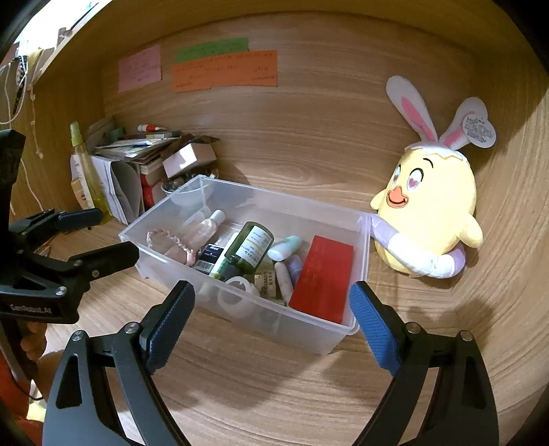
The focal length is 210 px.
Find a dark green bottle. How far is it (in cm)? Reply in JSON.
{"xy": [254, 239], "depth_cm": 23.9}
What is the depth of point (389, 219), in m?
0.226
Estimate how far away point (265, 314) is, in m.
0.161
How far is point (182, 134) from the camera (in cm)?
37.3
